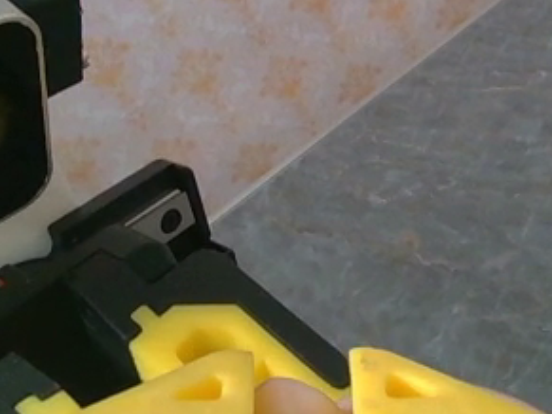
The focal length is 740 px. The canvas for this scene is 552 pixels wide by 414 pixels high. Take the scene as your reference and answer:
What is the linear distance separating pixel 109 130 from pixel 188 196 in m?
0.544

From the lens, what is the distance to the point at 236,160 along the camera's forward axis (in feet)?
2.536

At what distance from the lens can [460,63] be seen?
687mm

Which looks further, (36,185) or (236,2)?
(236,2)

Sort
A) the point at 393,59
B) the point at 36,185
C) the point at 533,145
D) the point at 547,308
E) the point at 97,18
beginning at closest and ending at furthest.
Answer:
the point at 36,185 < the point at 547,308 < the point at 533,145 < the point at 97,18 < the point at 393,59

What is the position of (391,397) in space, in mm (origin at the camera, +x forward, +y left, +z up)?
(80, -12, -20)

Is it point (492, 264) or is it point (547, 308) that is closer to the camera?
point (547, 308)

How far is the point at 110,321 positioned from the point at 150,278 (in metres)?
0.012

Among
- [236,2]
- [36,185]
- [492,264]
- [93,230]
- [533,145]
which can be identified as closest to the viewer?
[36,185]

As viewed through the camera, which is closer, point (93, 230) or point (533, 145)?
point (93, 230)

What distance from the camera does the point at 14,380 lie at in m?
0.131

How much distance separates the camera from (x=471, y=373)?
463 millimetres

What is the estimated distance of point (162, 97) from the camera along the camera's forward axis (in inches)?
27.89

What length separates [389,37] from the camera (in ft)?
2.586

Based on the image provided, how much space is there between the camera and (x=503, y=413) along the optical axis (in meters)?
0.076

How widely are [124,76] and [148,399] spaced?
63.3cm

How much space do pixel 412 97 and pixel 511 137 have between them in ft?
0.412

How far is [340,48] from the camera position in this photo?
768 mm

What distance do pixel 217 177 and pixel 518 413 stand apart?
0.704 m

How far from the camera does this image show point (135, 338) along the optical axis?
13.5 centimetres

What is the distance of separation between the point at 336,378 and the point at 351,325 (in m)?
0.407

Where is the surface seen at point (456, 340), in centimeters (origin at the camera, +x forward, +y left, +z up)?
(48.3, -11.5, -8.4)

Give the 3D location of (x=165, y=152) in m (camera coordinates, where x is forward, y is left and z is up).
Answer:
(0.736, 0.108, 0.055)
